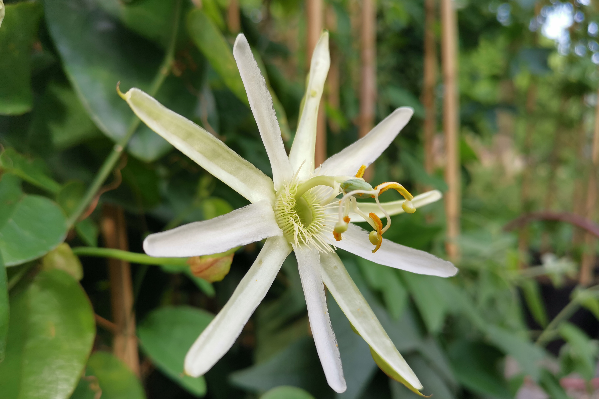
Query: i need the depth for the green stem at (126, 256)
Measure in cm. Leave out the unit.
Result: 11.7
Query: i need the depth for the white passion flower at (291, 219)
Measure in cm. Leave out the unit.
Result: 11.2
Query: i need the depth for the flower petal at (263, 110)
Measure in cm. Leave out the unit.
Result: 10.4
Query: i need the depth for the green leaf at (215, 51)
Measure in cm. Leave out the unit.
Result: 14.8
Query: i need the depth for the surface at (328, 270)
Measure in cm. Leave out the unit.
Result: 11.3
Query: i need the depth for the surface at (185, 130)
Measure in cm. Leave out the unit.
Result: 9.7
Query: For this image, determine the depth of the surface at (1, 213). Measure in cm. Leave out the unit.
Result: 11.5
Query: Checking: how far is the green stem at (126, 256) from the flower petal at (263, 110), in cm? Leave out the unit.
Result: 4.8
